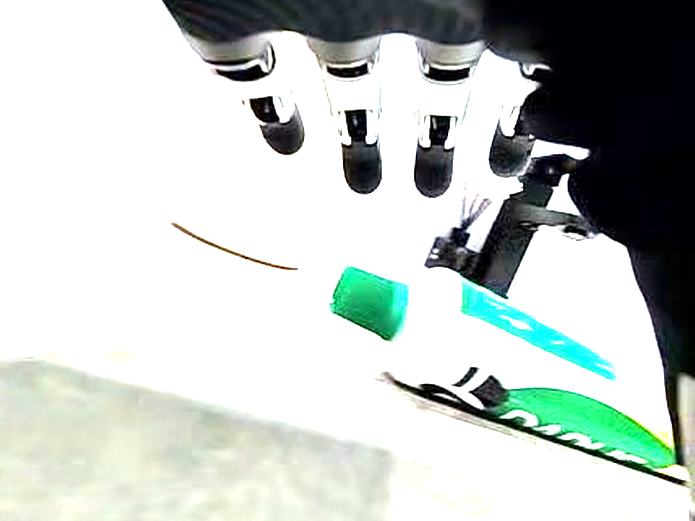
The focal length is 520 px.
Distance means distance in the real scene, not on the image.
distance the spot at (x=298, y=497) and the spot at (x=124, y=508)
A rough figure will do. approx. 3 cm
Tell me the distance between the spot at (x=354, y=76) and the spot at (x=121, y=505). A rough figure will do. approx. 11 cm
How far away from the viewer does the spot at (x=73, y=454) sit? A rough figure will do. approx. 11 cm
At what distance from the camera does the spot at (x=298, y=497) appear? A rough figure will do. approx. 12 cm
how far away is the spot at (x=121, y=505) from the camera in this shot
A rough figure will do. approx. 11 cm
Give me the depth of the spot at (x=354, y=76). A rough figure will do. approx. 14 cm
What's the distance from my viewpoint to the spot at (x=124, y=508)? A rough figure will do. approx. 11 cm
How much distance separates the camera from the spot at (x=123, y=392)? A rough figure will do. approx. 11 cm
